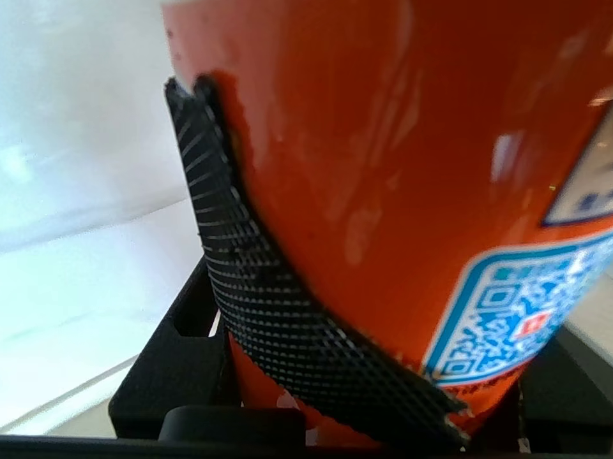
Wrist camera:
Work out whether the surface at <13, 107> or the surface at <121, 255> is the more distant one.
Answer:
the surface at <121, 255>
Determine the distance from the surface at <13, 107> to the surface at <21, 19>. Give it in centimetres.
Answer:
6.4 cm
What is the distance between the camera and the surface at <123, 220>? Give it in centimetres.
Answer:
41.5 cm
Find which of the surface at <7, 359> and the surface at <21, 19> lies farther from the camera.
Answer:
the surface at <7, 359>
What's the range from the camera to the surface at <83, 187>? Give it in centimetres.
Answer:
37.3 cm
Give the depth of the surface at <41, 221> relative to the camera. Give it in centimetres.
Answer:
37.0 cm
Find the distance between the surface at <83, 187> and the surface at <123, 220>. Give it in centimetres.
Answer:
5.4 cm
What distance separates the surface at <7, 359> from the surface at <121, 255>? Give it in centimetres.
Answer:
17.1 cm
